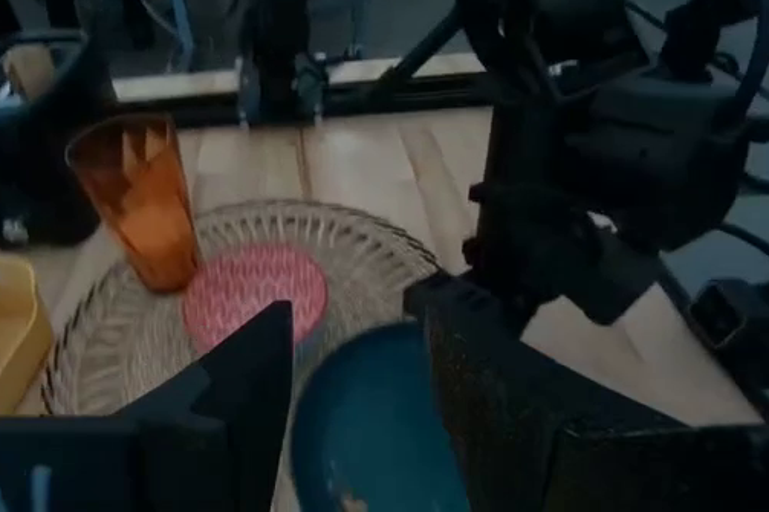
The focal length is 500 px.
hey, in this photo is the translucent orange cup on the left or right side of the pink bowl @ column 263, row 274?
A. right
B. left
B
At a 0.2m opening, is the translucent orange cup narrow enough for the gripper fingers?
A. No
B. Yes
B
